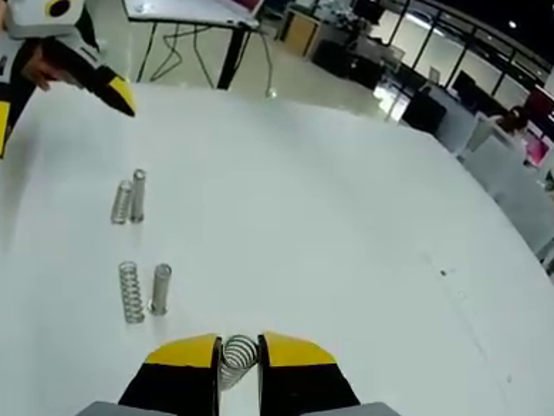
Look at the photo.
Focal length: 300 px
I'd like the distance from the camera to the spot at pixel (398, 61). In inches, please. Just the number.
178.5

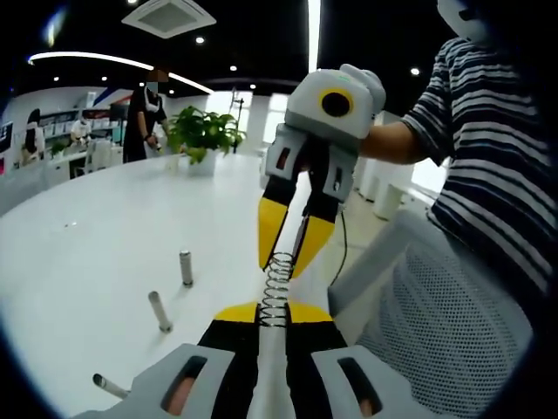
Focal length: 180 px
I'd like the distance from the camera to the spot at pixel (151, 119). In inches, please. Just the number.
42.0

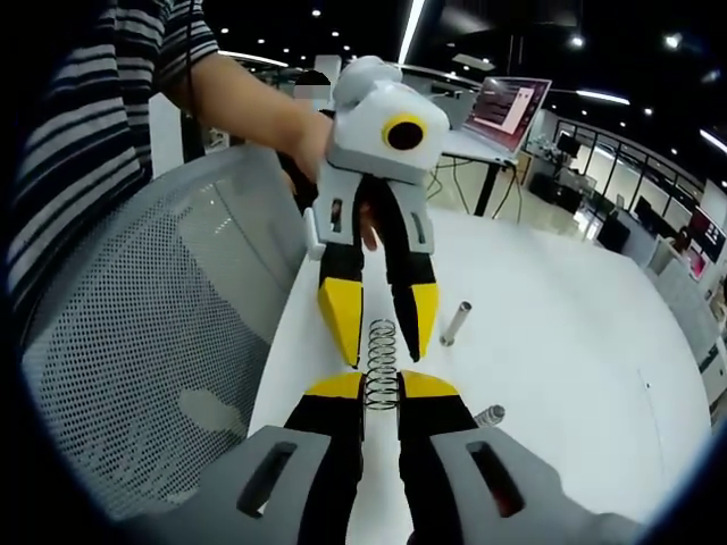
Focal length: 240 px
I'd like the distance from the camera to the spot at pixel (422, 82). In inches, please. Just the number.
149.7

